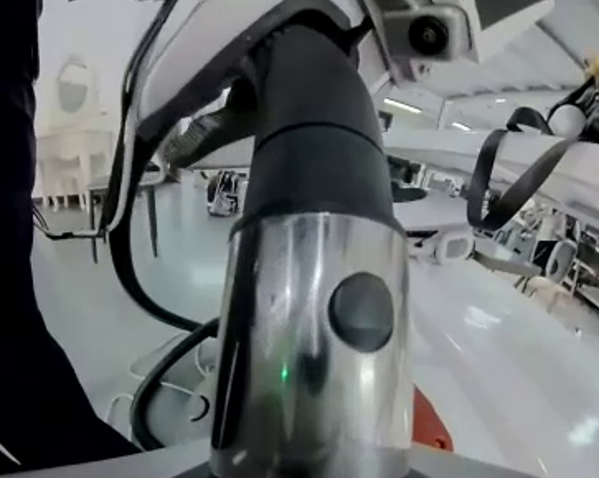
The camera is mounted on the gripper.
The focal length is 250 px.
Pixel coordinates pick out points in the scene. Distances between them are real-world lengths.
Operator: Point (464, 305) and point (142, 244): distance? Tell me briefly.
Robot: Around 1774 millimetres, point to point.
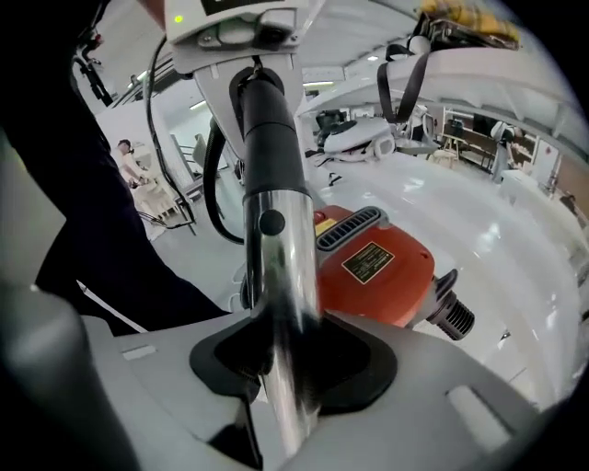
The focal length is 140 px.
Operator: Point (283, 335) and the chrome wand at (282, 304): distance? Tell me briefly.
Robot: Around 19 millimetres, point to point.
